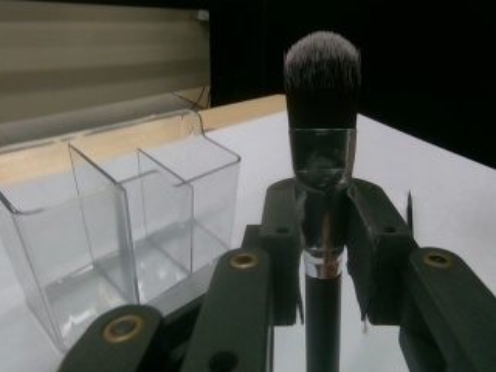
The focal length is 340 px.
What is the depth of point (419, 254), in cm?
7.1
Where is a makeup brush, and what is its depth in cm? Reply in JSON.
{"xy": [323, 59], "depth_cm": 7.6}
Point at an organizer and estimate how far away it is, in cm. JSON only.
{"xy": [110, 197], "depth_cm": 15.8}
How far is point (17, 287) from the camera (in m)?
0.213
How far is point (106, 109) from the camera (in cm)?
149.5
